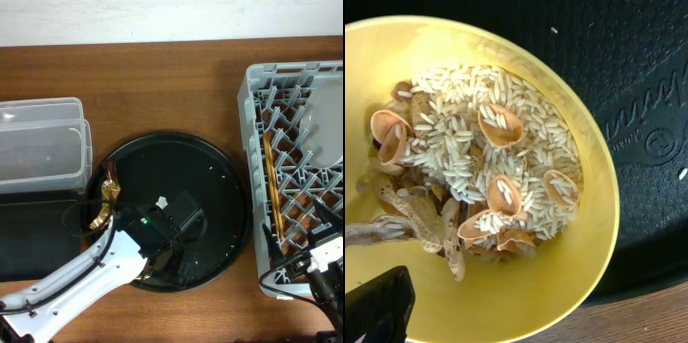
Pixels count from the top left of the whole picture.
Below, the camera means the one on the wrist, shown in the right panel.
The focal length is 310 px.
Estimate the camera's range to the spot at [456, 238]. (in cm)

The spot at [456, 238] sits about 14 cm away.

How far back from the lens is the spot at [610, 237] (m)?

It's about 0.10 m away.

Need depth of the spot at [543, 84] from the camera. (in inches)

4 in, roughly.

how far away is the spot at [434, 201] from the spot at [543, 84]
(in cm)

roughly 7 cm

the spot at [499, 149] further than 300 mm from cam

no

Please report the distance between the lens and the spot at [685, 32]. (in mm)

The spot at [685, 32] sits about 116 mm away.

